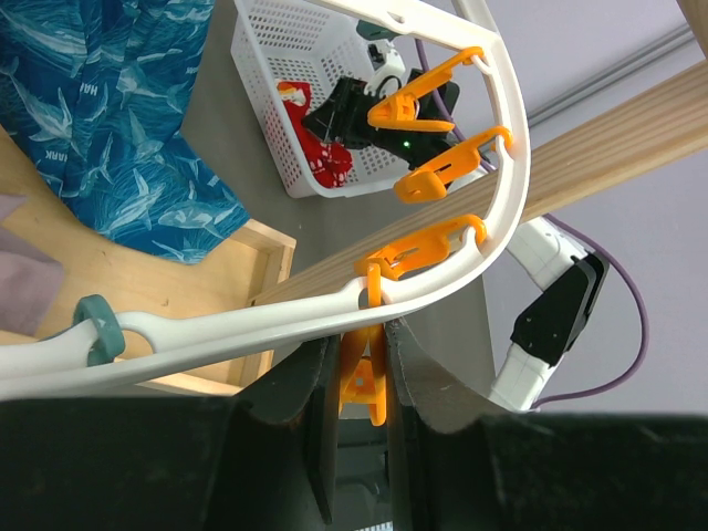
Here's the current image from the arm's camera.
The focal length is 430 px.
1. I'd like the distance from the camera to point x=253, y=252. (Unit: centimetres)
63.3 cm
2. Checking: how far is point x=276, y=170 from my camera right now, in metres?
0.711 m
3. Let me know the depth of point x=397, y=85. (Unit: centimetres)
62.9 cm
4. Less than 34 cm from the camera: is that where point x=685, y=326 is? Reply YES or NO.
NO
